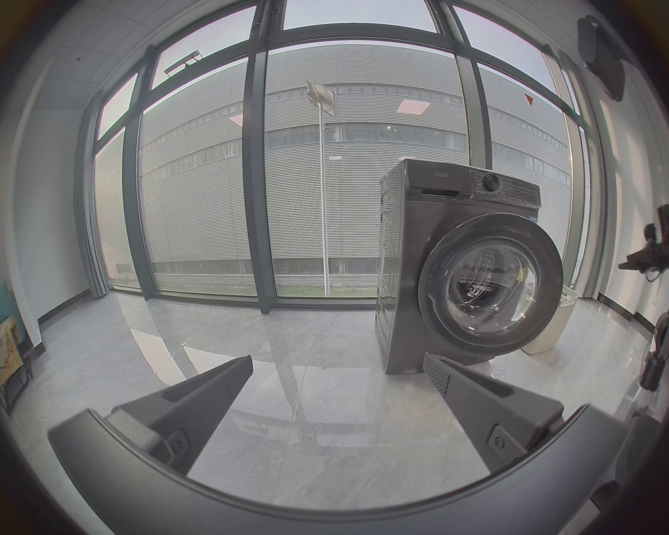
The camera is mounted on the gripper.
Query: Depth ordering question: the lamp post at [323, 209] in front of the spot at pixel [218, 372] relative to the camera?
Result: No
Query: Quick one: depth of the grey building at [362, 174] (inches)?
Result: Approx. 41.4 in
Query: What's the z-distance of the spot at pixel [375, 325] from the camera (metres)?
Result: Approx. 1.027 m
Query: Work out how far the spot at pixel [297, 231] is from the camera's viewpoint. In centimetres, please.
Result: Approx. 120.5 cm
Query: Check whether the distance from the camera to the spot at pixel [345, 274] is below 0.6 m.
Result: No
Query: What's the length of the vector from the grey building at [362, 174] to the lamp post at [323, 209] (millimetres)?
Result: Approx. 336 mm
